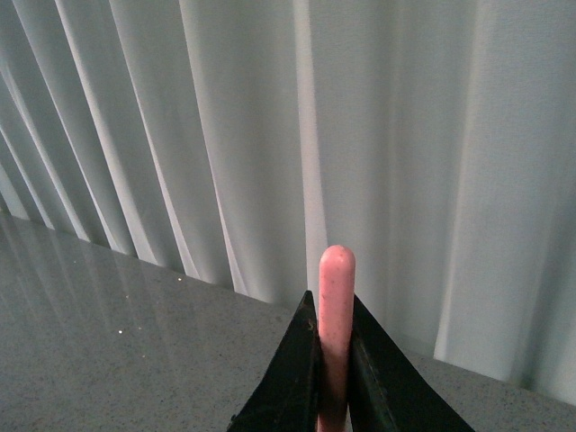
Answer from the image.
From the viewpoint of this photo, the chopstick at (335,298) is 7.9 centimeters away.
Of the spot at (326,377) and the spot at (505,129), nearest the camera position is the spot at (326,377).
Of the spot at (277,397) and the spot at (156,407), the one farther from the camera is the spot at (156,407).
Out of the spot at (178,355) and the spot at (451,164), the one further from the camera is the spot at (178,355).
